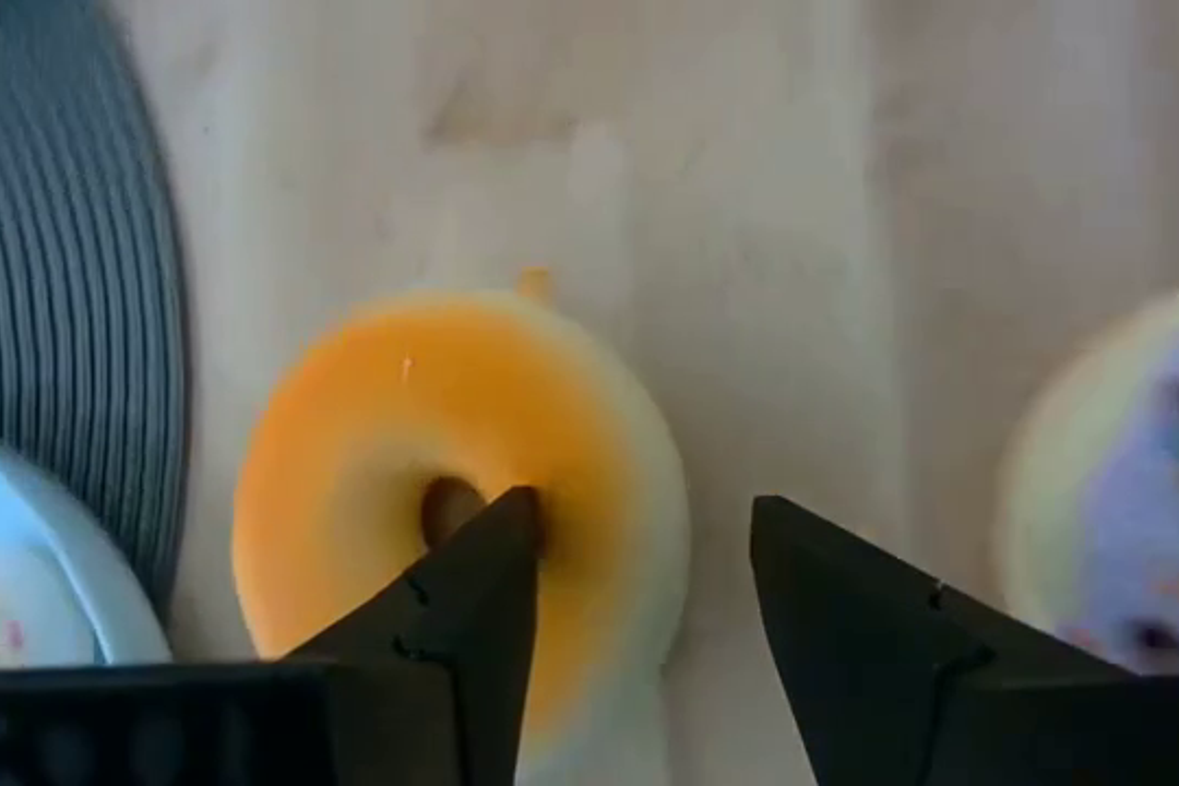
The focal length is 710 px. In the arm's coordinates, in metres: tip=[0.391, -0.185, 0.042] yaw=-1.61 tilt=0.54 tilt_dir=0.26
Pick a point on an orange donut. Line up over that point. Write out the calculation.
Orange donut: pixel (387, 472)
Spot straight below the gripper: (656, 521)
Gap right in the picture ≈ -0.048 m
Gap up in the picture ≈ 0.009 m
Picture right, in the arm's axes = (cos(yaw), sin(yaw)) = (cos(-1.61), sin(-1.61)) = (-0.039, -0.999)
Picture up, in the arm's axes = (-sin(yaw), cos(yaw)) = (0.999, -0.039)
Move = gap right × picture right + gap up × picture up = -0.048 × (-0.039, -0.999) + 0.009 × (0.999, -0.039) = (0.011, 0.048) m
New position = tip + move = (0.391, -0.185) + (0.011, 0.048) = (0.402, -0.137) m
Length of the move = √(0.011² + 0.048²) = 0.049 m
Lined up before the move (within 0.02 m)? 0.049 ≥ 0.02, so no
